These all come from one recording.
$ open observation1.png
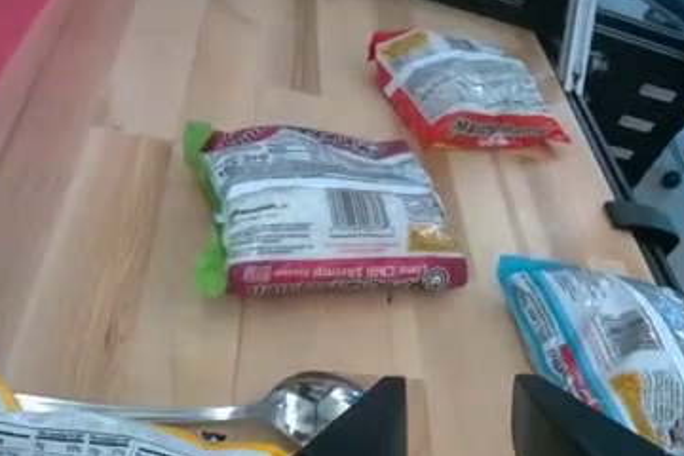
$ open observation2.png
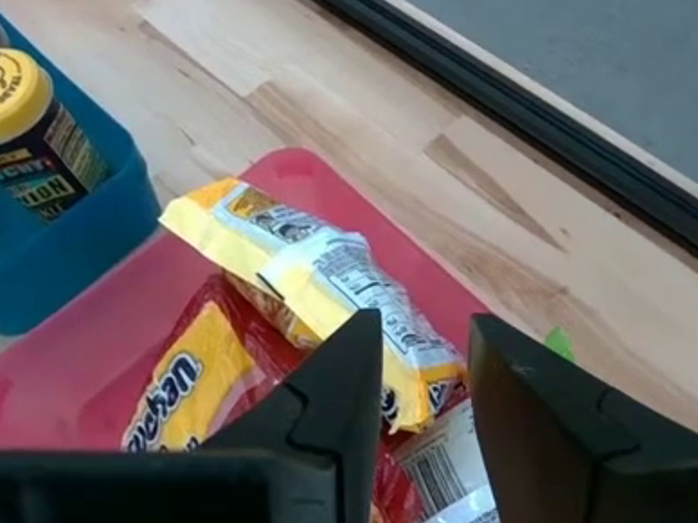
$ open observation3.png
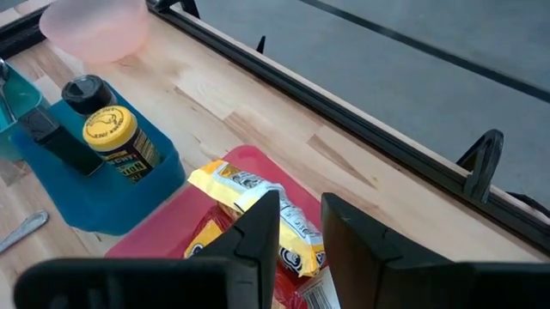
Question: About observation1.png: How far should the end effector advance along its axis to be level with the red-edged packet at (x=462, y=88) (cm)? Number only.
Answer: 36.5

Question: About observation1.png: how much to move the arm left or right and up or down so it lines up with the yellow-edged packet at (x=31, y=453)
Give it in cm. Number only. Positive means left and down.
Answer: +12.8, +5.5

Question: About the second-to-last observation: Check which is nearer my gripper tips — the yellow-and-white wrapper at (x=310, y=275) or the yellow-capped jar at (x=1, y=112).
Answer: yellow-and-white wrapper

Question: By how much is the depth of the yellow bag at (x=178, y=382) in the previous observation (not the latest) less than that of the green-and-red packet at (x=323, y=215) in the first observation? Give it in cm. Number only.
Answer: 7.8

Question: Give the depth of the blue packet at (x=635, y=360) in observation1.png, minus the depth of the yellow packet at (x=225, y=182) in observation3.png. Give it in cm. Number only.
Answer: 7.8

